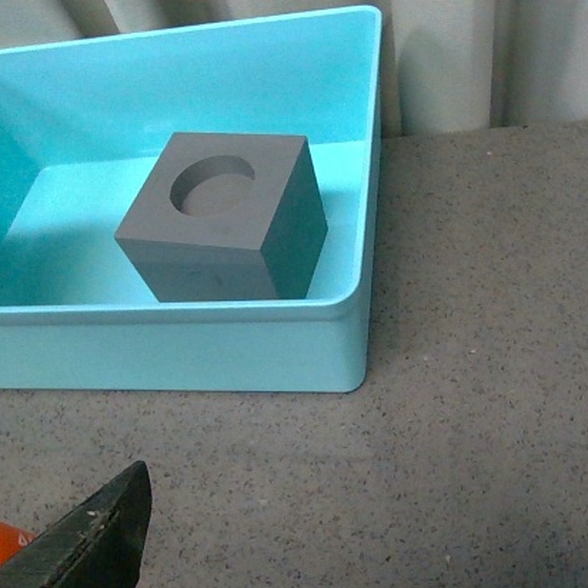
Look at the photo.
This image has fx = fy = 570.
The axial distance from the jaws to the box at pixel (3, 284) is 316mm.
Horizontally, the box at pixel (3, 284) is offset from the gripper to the left.
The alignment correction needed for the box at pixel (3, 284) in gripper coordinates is 252mm to the left and 101mm down.
